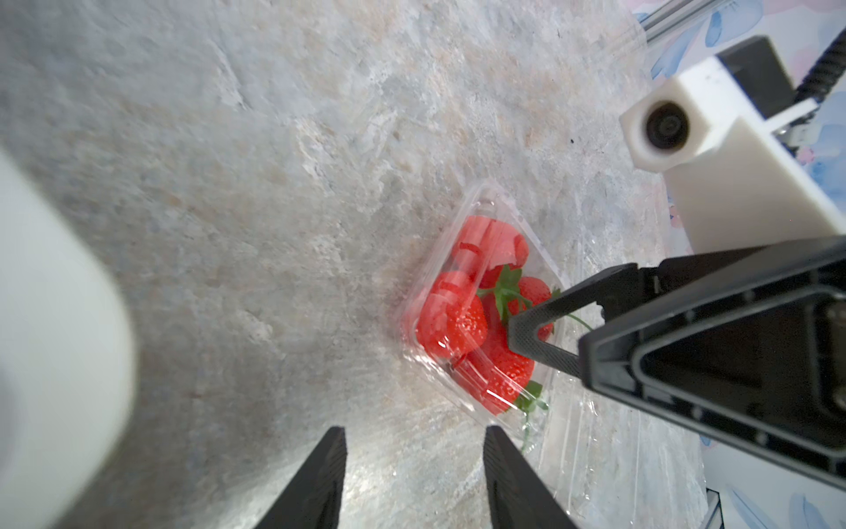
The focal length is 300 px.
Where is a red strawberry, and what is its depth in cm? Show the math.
Pixel: (450, 324)
Endpoints: (417, 323), (483, 308)
Apparent size = √((483 − 417)² + (323 − 308)²) = 68 px
Real size ≈ 3.3 cm
Depth = focal length × real size / apparent size = 300 × 3.3 / 68 = 14.6 cm
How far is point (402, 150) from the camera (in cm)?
16.8
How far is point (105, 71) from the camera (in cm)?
9.9
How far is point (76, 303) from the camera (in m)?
0.089
